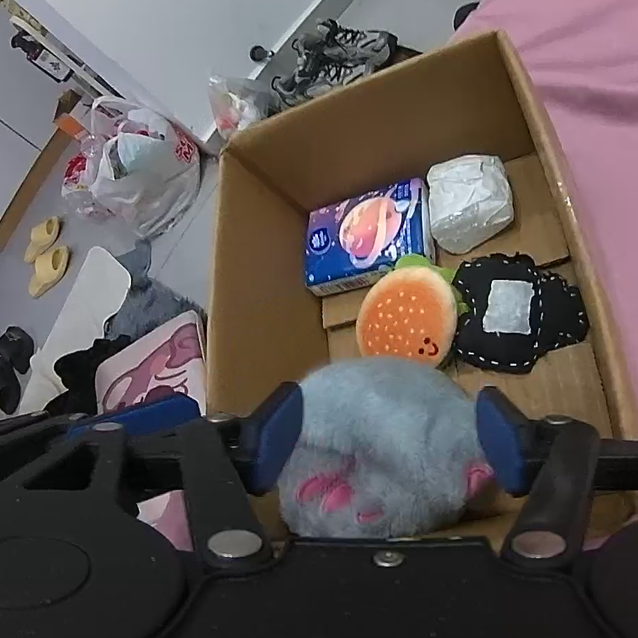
**Between the plush at x=386, y=456 and the white plastic bag at x=471, y=194, which is at greater depth?**
the white plastic bag

**is the white plastic bag at x=471, y=194 thinner than 7.5 centimetres across
Write 1 for yes and 0 for no.**
1

**Looking at this photo, what's the depth of the cardboard box at x=463, y=97? Roughly is fine. Spell it out.**
twenty-four centimetres

